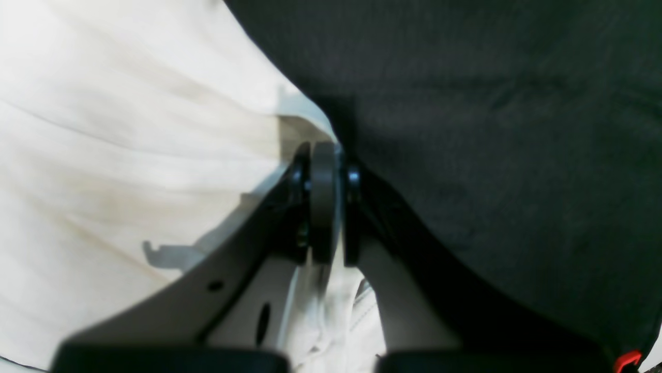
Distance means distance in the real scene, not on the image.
From point (348, 126), how far is point (224, 253)? A rough figure will do.
9 cm.
Point (30, 44) to point (210, 53), how far? A rough figure will do.
7 cm.
Taking depth into account, what's the distance between point (554, 36) and point (99, 298)? A rough figure will do.
28 cm.
Looking at this photo, what's the depth of point (30, 44)? A rough figure will do.
12 cm.
Depth to point (554, 36), please. A rough figure will do.
14 cm.
Point (224, 253) is how far from the camera? A rough figure will do.
7 cm.
Tell me whether point (115, 86) is closer to the camera than point (99, 298). Reply YES or NO.
YES.
Could you estimate how far point (210, 53) is from the camera? A rough figure will do.
12 cm.
